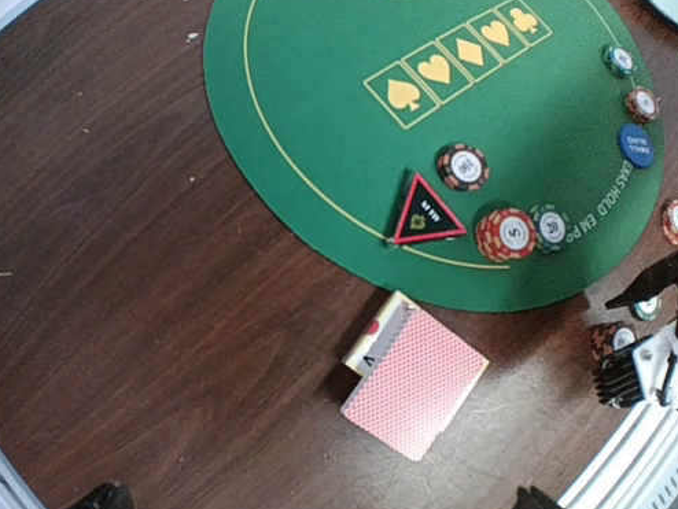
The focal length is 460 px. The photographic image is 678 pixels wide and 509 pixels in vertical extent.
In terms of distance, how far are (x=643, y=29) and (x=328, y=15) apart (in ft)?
1.324

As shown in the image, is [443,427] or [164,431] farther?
[443,427]

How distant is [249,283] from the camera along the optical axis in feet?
1.112

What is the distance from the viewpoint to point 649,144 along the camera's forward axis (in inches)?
16.08

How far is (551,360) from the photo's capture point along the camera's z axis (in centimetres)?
35.8

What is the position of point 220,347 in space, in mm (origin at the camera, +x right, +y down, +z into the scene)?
(-87, 69, 328)

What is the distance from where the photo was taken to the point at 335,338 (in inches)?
13.37

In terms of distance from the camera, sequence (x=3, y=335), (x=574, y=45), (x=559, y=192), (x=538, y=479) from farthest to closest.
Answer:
(x=574, y=45)
(x=559, y=192)
(x=538, y=479)
(x=3, y=335)

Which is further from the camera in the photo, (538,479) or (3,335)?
(538,479)

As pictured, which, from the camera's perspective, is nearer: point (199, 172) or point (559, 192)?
point (199, 172)

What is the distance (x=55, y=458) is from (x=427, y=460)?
298 millimetres

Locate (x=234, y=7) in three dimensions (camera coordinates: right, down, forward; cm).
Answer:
(-9.4, -23.1, 38.1)

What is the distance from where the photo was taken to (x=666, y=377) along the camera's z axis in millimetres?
235

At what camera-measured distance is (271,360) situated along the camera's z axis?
33.1 centimetres

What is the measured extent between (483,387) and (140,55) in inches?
16.12

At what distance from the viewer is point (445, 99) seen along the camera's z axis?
386mm

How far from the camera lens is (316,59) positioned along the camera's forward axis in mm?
379

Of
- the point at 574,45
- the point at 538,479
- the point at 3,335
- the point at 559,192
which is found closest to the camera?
the point at 3,335

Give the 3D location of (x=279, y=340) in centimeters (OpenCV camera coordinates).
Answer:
(-4.4, 6.4, 33.4)

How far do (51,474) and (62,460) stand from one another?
0.018 meters

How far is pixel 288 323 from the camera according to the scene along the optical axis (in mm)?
337

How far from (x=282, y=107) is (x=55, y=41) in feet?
0.795

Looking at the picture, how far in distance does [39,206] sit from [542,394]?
17.78 inches
